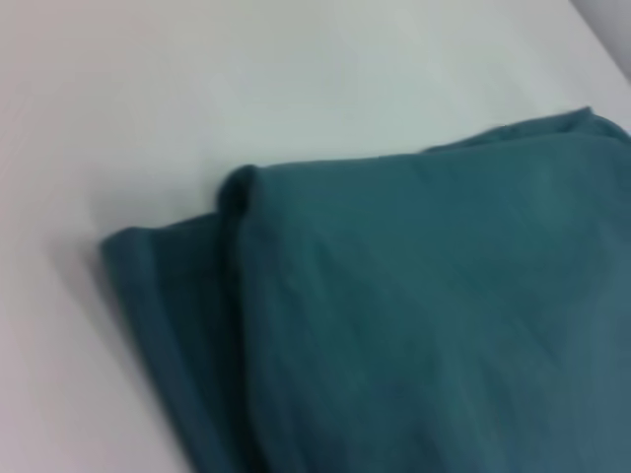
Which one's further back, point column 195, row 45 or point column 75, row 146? Point column 195, row 45
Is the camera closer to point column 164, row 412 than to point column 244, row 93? Yes
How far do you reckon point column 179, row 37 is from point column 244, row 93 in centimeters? Around 4.0 centimetres
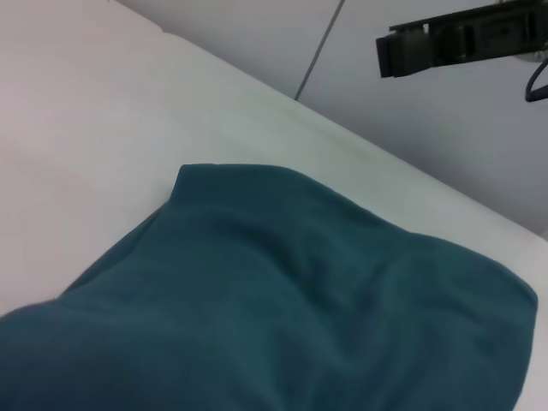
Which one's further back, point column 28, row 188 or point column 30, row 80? Point column 30, row 80
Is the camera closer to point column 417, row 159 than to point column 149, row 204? No
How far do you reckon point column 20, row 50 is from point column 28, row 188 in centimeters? Around 22.6 centimetres
